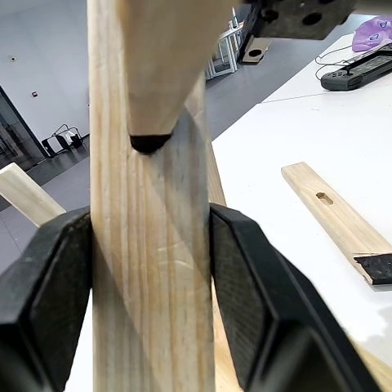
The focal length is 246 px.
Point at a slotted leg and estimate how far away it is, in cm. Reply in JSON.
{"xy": [337, 216], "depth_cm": 31.6}
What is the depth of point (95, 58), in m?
0.09
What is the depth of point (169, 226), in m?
0.08
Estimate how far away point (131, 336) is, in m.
0.08
